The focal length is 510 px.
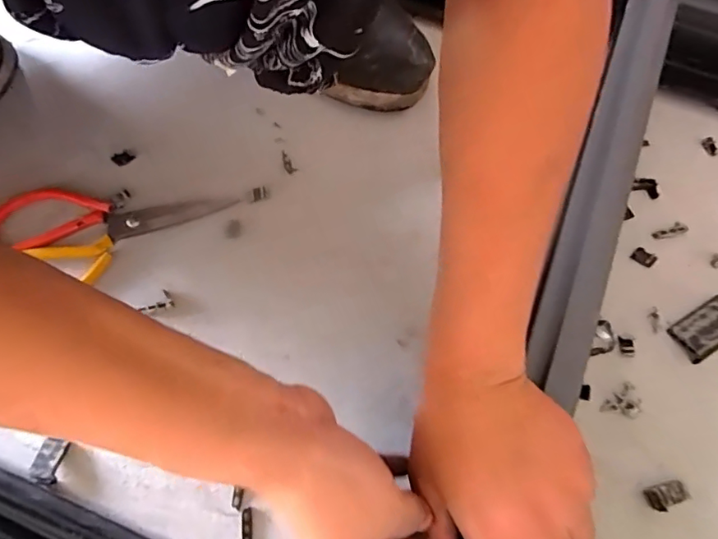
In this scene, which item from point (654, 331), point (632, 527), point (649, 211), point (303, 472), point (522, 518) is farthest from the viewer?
point (649, 211)

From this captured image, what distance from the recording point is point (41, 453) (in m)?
0.337

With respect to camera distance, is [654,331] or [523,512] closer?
[523,512]

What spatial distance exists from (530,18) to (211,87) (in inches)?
12.65

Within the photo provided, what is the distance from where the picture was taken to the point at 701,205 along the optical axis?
45.1 cm

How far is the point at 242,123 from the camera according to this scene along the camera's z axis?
449 mm

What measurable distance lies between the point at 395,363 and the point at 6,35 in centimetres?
45.2

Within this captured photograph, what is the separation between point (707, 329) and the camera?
0.401 m

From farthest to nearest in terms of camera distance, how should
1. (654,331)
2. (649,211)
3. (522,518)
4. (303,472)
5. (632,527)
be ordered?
1. (649,211)
2. (654,331)
3. (632,527)
4. (522,518)
5. (303,472)

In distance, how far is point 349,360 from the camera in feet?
1.282

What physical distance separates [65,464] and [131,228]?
181mm

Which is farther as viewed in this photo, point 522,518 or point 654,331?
point 654,331

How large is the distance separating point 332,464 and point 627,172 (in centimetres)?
28.5

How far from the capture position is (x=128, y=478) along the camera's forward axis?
0.346 metres

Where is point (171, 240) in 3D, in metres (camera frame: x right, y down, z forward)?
(-0.151, -0.023, 0.397)

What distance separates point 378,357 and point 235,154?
0.212m

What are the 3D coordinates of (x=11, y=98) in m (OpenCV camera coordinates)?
(-0.314, -0.155, 0.439)

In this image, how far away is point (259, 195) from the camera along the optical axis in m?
0.422

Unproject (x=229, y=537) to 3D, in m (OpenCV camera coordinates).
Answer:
(-0.089, 0.183, 0.339)

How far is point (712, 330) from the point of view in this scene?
1.309 ft

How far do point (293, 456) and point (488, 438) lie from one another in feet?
0.326

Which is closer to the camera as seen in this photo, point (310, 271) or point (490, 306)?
point (490, 306)

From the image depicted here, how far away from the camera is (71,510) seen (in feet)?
1.087
